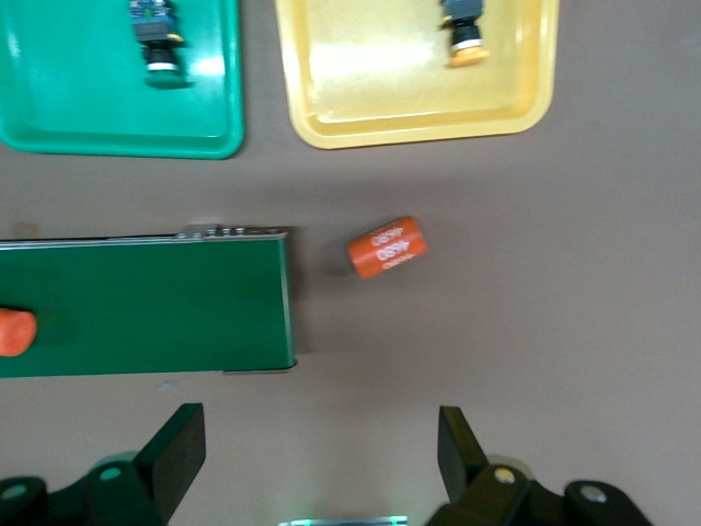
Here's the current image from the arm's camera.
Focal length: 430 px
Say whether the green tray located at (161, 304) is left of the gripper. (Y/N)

Y

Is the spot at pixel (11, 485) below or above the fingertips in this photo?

below

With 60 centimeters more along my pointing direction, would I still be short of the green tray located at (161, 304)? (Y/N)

N

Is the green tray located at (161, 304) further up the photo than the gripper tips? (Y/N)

Y

